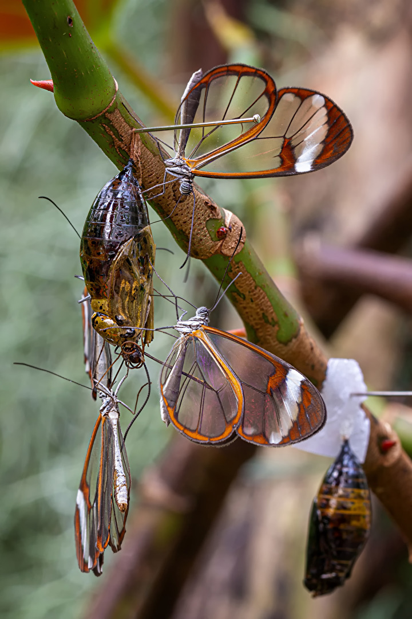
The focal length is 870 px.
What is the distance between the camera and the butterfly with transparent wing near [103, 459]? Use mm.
Around 94 mm.

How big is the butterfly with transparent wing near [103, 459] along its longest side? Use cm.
Roughly 3.1 cm at its longest.

